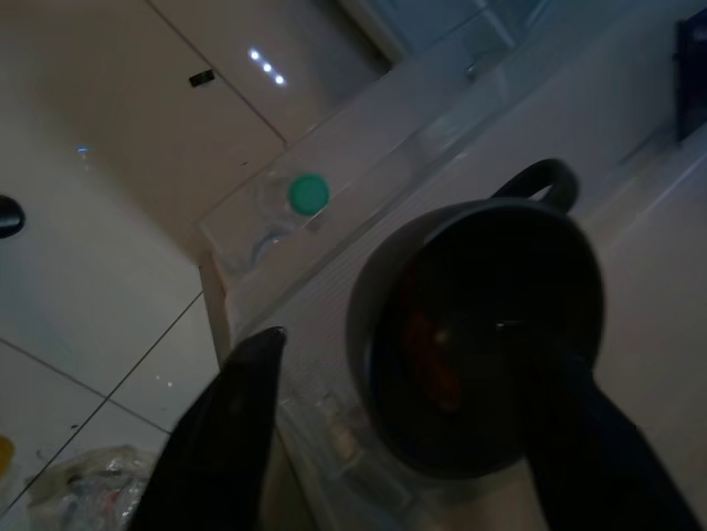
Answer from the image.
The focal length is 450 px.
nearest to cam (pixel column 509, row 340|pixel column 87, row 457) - Pixel column 509, row 340.
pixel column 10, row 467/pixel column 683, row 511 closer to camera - Pixel column 683, row 511.
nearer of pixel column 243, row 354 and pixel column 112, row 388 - Pixel column 243, row 354.
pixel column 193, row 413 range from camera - 78 millimetres.
